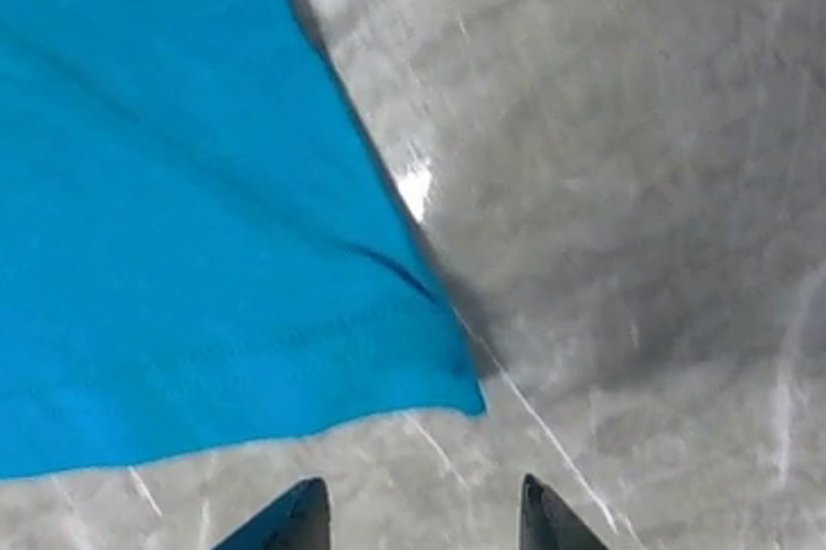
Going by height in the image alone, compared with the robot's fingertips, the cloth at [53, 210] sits higher.
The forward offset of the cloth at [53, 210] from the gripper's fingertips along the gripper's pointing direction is 5.0 centimeters.
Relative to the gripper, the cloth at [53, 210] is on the left.
